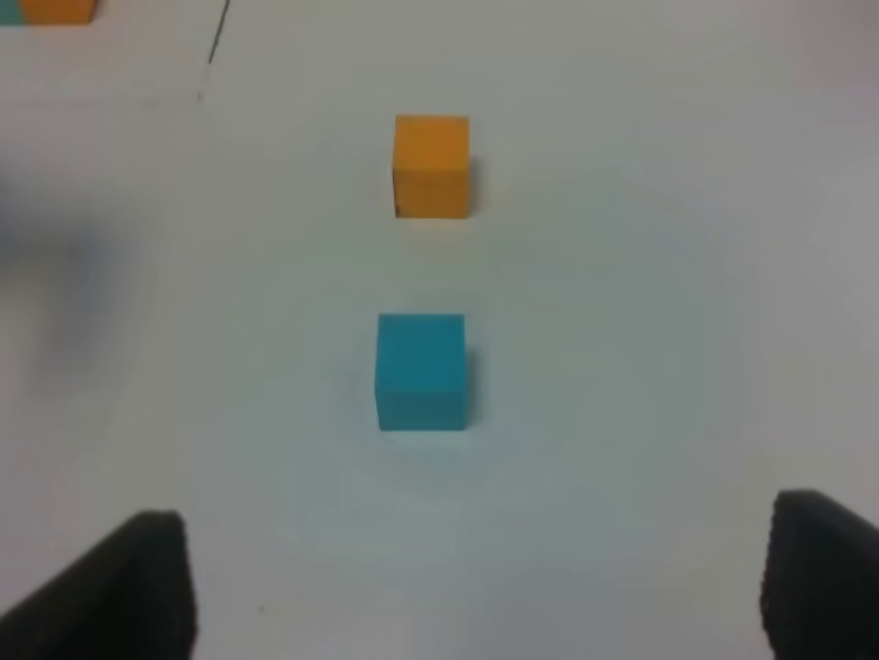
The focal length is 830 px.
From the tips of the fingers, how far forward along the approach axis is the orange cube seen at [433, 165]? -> 35.3 cm
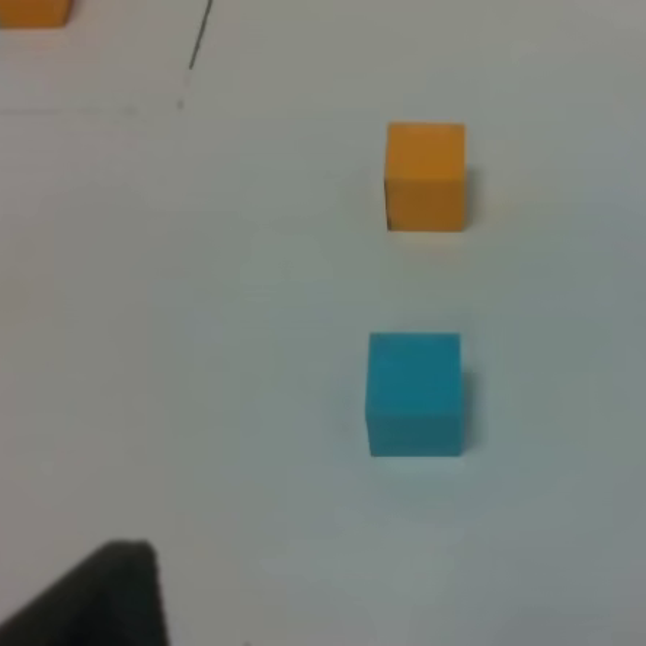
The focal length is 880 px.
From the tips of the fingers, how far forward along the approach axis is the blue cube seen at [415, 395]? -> 23.9 cm
